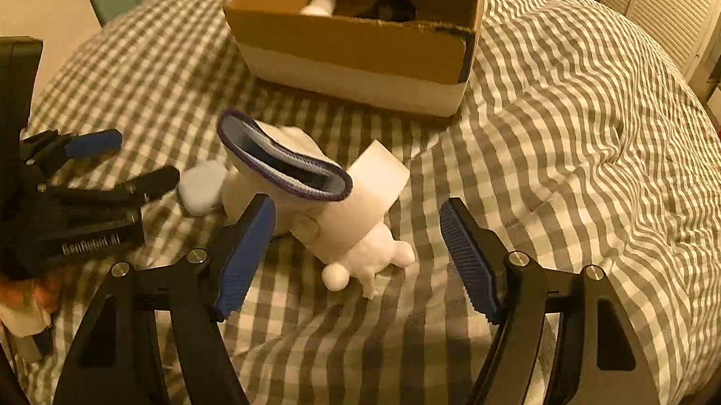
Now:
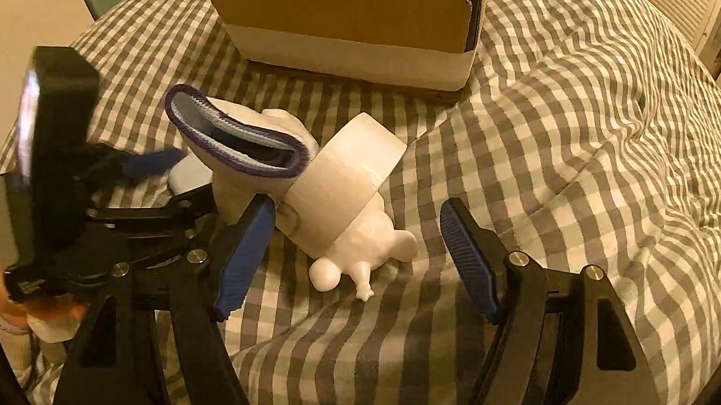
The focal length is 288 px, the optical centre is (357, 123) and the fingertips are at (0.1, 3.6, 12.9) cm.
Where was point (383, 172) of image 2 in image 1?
[393, 194]
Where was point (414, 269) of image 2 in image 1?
[406, 274]
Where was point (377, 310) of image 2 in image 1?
[378, 309]
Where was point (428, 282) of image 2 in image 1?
[421, 284]
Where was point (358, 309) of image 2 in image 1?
[361, 308]
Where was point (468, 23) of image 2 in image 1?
[462, 60]
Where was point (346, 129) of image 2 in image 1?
[364, 157]
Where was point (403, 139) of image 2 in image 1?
[400, 159]
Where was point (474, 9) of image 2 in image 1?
[468, 49]
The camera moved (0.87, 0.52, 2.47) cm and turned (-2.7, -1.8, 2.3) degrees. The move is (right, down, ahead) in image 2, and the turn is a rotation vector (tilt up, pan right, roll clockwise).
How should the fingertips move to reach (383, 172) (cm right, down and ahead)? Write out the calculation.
In image 1: (393, 194)
Lens distortion: too large to triangulate
Depth by eye ≈ 13.3 cm
Right of the camera = (x - centre x) · depth / focal length = (383 - 357) · 13.3 / 288 = 1.2 cm
Down from the camera = (y - centre y) · depth / focal length = (172 - 123) · 13.3 / 288 = 2.3 cm
From the fingertips = (right, down, depth) - fingertips = (1.2, 2.3, 13.3) - (0.1, 3.6, 12.9) = (1.1, -1.3, 0.4) cm
If I closed now, would that point be between the fingertips? maybe
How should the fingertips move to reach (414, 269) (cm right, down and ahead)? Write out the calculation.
In image 1: (406, 274)
Lens distortion: too large to triangulate
Depth by eye ≈ 13.6 cm
Right of the camera ≈ 3.0 cm
Down from the camera ≈ 7.7 cm
From the fingertips = (right, down, depth) - fingertips = (3.0, 7.7, 13.6) - (0.1, 3.6, 12.9) = (2.9, 4.1, 0.7) cm
If I closed now, would that point be between the fingertips? no
